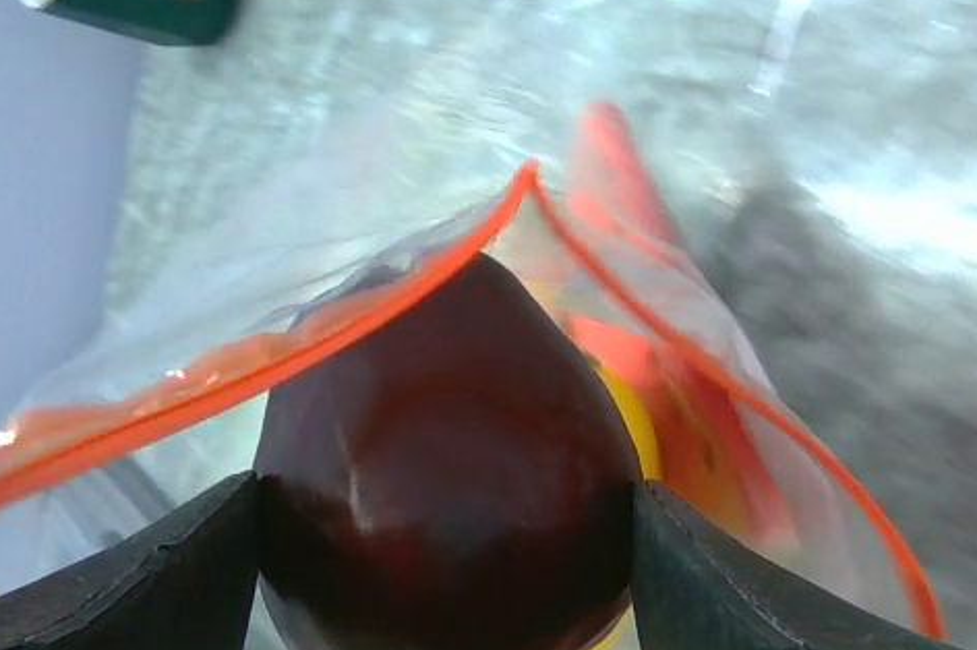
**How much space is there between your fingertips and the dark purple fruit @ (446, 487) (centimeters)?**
I estimate 1.9 centimeters.

